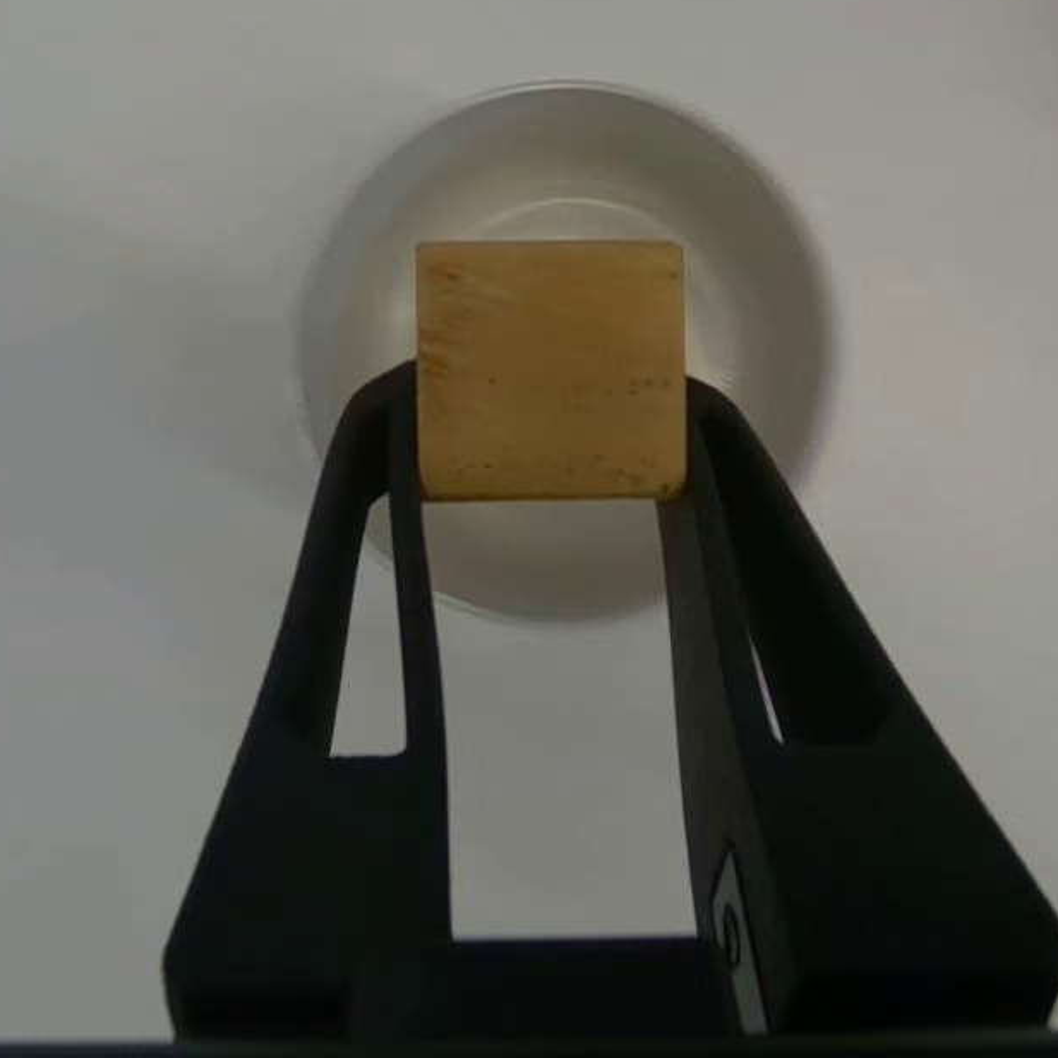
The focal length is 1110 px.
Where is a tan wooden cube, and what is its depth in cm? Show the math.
Position in the image: (549, 362)
Edge pixels: (552, 240), (552, 499)
Size in the image = 499 - 240 = 259 px
Actual size ≈ 2.6 cm
Distance from the camera = focal length × actual size / size in the image = 1110 × 2.6 / 259 = 11.1 cm
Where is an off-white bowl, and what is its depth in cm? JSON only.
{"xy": [784, 268], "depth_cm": 23.7}
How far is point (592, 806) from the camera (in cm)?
29.0
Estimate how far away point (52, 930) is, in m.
0.313
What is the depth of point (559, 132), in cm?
24.8
